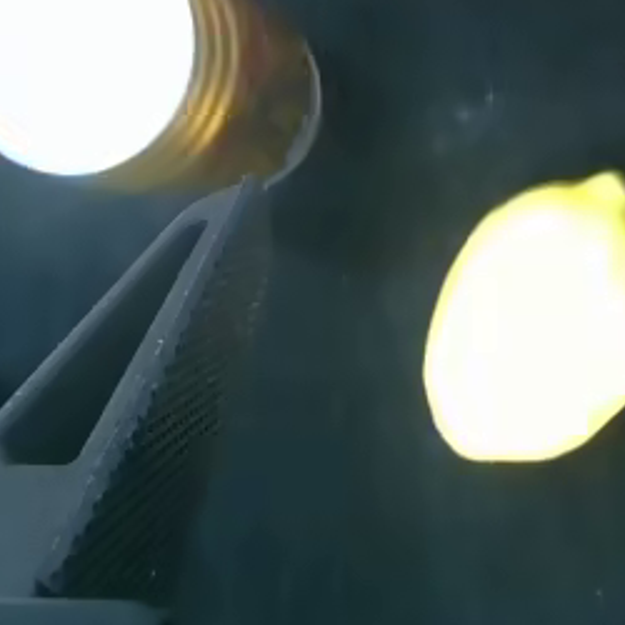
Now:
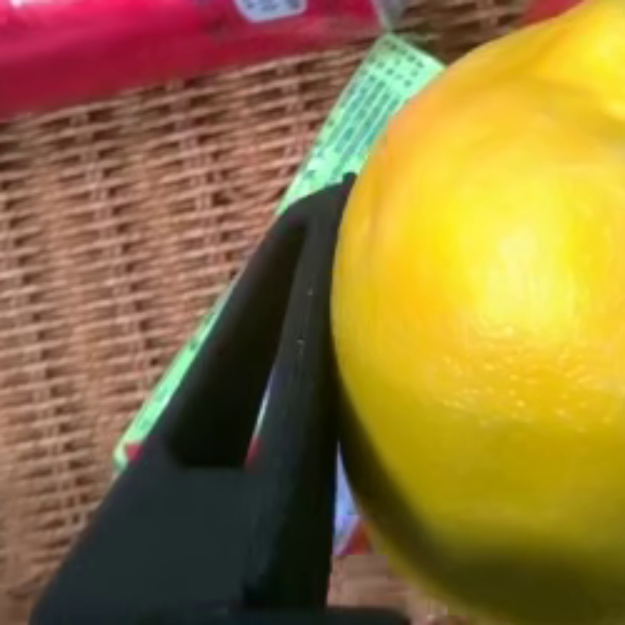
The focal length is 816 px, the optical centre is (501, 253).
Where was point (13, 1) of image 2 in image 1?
out of view
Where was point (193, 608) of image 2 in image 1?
on the gripper
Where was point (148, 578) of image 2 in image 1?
on the gripper
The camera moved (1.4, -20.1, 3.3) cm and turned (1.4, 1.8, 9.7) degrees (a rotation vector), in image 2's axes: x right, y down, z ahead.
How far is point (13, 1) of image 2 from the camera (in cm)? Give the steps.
Same point in image 1: out of view, so can't triangulate
Estimated depth ≈ 16.4 cm
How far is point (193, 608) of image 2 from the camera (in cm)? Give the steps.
Same point in image 1: it moves with the camera, so can't triangulate
Estimated depth ≈ 6.8 cm
